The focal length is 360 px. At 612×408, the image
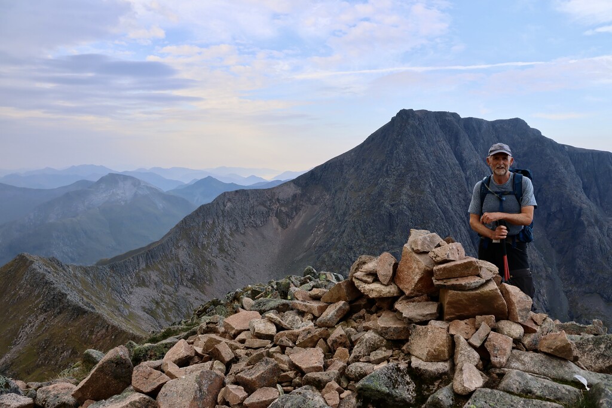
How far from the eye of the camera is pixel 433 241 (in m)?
10.3

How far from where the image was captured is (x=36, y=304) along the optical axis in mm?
73250

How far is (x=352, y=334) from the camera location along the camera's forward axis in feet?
32.1

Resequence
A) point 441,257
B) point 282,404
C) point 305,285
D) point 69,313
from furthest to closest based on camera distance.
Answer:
point 69,313
point 305,285
point 441,257
point 282,404

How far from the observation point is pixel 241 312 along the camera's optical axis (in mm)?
13562

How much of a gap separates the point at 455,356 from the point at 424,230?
486 cm

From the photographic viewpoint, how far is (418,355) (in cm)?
800

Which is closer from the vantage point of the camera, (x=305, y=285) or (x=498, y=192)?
(x=498, y=192)

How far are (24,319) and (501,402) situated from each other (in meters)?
89.1

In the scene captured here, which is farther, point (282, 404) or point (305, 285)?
point (305, 285)

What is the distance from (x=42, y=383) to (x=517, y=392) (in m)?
13.7

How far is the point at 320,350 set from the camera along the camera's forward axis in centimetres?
936

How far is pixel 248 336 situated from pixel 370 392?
5.27 m

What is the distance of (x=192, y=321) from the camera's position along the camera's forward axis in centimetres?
2278

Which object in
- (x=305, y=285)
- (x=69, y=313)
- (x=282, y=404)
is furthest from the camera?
(x=69, y=313)

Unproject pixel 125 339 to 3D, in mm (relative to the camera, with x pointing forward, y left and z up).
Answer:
(55125, 27248, -20515)

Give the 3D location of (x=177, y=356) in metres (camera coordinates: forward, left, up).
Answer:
(10.48, 3.68, -4.40)

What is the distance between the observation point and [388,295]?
10.1 m

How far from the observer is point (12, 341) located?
68.1 metres

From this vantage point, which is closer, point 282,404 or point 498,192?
point 282,404

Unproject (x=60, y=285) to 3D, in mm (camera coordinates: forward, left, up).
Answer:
(78125, 52579, -17419)

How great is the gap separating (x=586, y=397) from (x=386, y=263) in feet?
17.0

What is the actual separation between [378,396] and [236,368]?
396cm
